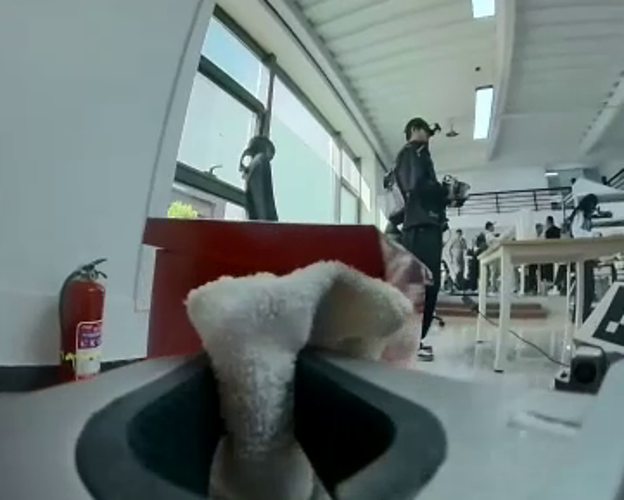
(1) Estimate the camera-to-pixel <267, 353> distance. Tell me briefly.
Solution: Close to 0.10 m.
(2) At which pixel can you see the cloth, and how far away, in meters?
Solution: <277, 362>, 0.10 m
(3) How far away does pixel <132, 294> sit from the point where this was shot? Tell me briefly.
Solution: The camera is 0.87 m from pixel <132, 294>.
